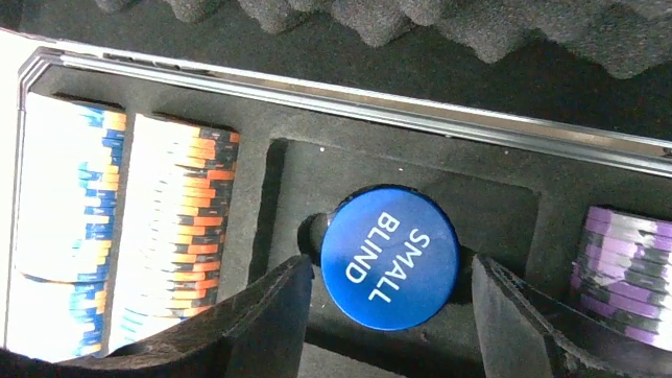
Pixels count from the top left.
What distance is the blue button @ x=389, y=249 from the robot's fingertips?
1.4 cm
